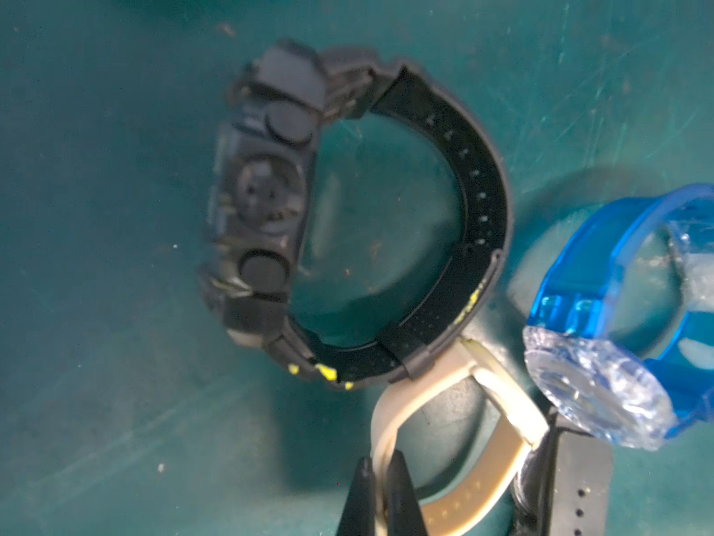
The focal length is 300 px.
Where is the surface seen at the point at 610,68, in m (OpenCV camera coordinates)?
(0.085, -0.062, 0.096)

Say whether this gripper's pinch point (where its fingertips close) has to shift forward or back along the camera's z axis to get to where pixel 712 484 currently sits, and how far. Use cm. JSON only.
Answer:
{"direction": "forward", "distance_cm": 1.9}

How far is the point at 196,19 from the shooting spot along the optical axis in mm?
94

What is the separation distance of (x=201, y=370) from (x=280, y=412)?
3.0 centimetres

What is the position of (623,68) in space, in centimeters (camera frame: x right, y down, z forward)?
(8.9, -6.2, 9.6)

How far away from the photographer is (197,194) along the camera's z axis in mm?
98

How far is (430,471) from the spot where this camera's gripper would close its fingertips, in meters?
0.032

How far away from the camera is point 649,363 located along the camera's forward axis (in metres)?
0.103

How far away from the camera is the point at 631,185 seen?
10.0 cm

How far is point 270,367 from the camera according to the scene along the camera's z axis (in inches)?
4.10

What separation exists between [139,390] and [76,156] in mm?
71

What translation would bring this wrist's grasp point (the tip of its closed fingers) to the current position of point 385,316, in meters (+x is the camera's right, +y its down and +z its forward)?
(0.003, -0.039, 0.010)

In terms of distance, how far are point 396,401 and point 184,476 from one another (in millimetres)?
82

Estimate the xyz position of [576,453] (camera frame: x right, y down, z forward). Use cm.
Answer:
(7.4, 5.9, 9.3)

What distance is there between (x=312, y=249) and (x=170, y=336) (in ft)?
0.177

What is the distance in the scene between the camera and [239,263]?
5.5 centimetres

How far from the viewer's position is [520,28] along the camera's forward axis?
95 mm

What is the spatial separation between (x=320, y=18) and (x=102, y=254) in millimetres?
96

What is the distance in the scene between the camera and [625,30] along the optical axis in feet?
0.313

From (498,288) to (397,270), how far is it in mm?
37

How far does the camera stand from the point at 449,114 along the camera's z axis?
0.262 ft

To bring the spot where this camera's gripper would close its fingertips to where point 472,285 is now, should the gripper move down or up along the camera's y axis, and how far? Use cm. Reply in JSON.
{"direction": "up", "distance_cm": 5.0}
